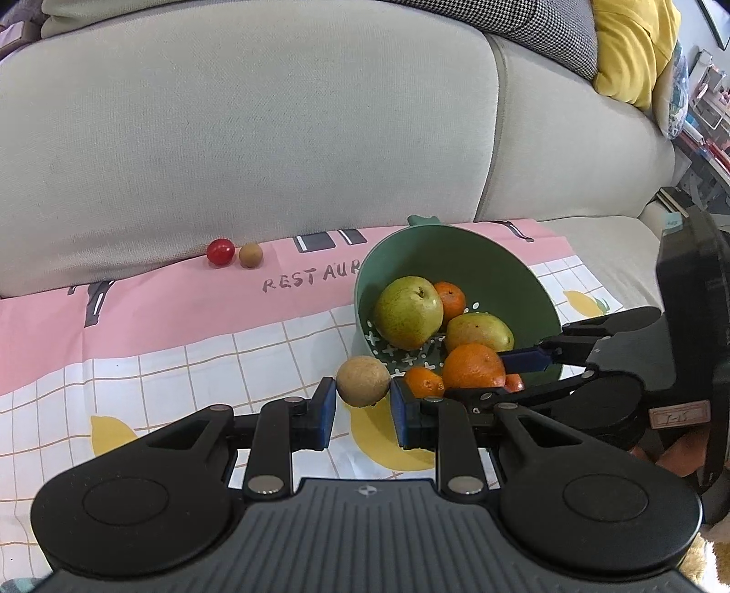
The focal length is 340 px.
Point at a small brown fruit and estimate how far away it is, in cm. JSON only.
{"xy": [363, 377], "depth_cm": 14.3}
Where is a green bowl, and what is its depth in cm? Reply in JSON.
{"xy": [497, 285], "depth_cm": 34.1}
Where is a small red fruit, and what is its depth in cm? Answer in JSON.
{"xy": [221, 252], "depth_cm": 34.0}
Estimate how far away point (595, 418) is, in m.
0.115
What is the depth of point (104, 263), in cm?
30.5
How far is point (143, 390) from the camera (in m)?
0.245
